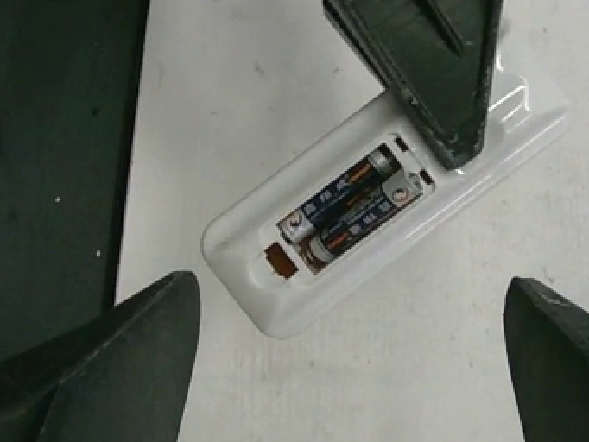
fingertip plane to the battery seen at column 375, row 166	73 mm
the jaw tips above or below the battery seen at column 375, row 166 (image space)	below
